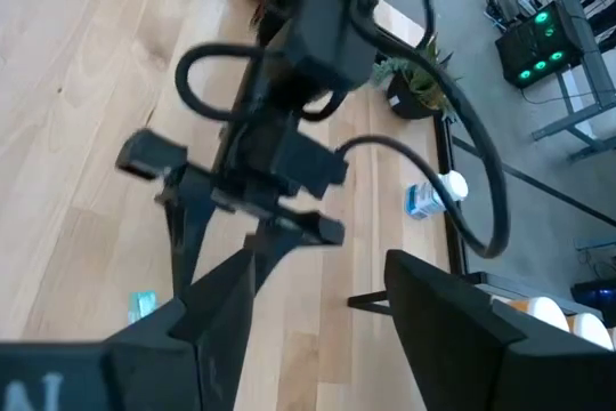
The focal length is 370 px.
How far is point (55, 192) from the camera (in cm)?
33.5
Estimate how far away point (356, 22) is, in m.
0.231
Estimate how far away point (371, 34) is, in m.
0.233
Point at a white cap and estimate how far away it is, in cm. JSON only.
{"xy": [454, 180], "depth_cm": 52.1}
